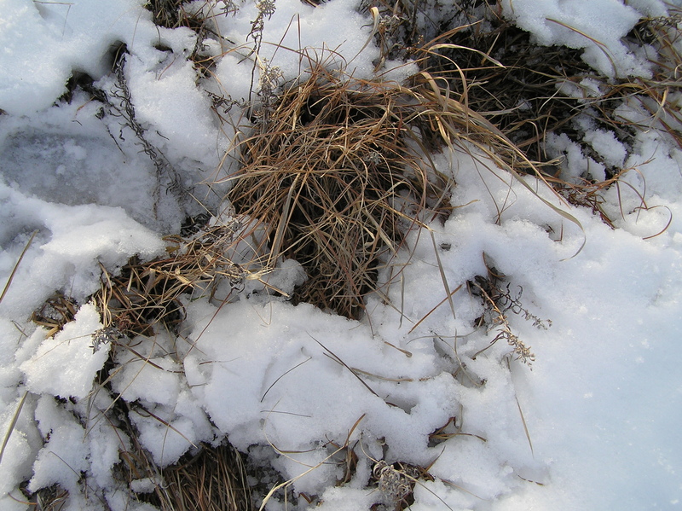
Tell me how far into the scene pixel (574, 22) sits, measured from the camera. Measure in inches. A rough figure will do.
22

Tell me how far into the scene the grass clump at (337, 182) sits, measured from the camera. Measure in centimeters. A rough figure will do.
57

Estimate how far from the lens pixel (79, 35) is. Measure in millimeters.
561

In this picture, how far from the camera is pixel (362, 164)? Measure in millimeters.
541

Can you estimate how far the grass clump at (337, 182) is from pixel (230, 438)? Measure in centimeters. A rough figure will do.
31

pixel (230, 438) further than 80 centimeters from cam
No.

